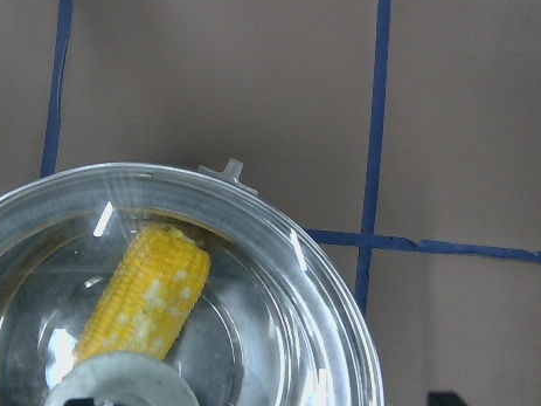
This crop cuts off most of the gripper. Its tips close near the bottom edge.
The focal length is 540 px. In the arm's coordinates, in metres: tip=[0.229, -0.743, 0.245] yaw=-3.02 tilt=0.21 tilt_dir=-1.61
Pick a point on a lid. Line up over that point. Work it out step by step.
Lid: pixel (274, 352)
Going straight down, the gripper lands at: (227, 324)
Gap right in the picture ≈ 0.030 m
Gap up in the picture ≈ -0.019 m
Picture right, in the arm's axes = (cos(yaw), sin(yaw)) = (cos(-3.02), sin(-3.02)) = (-0.993, -0.121)
Picture up, in the arm's axes = (-sin(yaw), cos(yaw)) = (0.121, -0.993)
Move = gap right * picture right + gap up * picture up = 0.030 * (-0.993, -0.121) + (-0.019) * (0.121, -0.993) = (-0.032, 0.015) m
Target = tip + move = (0.229, -0.743) + (-0.032, 0.015) = (0.197, -0.728) m
Length of the move = sqrt((-0.032)^2 + 0.015^2) = 0.035 m
Lined up to begin with (within 0.02 m)? 0.035 >= 0.02, so no
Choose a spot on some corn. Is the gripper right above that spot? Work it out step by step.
Corn: pixel (151, 294)
Going straight down, the gripper lands at: (227, 324)
Gap right in the picture ≈ -0.045 m
Gap up in the picture ≈ 0.025 m
Picture right, in the arm's axes = (cos(yaw), sin(yaw)) = (cos(-3.02), sin(-3.02)) = (-0.993, -0.121)
Picture up, in the arm's axes = (-sin(yaw), cos(yaw)) = (0.121, -0.993)
Move = gap right * picture right + gap up * picture up = -0.045 * (-0.993, -0.121) + 0.025 * (0.121, -0.993) = (0.048, -0.019) m
Target = tip + move = (0.229, -0.743) + (0.048, -0.019) = (0.277, -0.762) m
Length of the move = sqrt(0.048^2 + (-0.019)^2) = 0.052 m
Lined up (within 0.02 m)? 0.052 >= 0.02, so no
